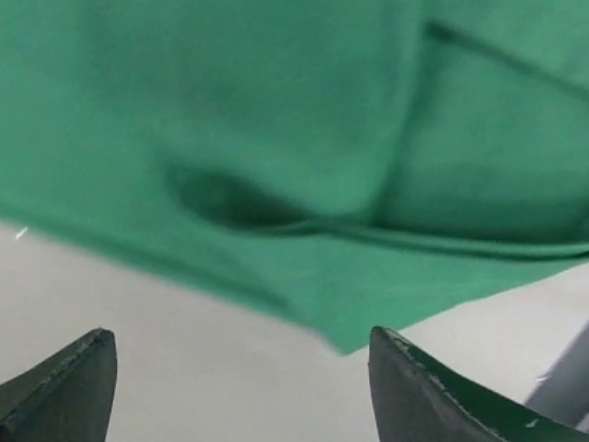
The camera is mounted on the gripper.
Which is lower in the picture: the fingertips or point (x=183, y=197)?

In the picture, the fingertips appear lower than point (x=183, y=197).

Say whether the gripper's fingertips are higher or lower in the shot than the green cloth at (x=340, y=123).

The gripper's fingertips are lower in the shot.

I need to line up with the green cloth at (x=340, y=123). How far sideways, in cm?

Probably 3.2 centimeters right.

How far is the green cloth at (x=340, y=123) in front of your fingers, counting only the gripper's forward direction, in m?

The green cloth at (x=340, y=123) is 0.075 meters ahead.

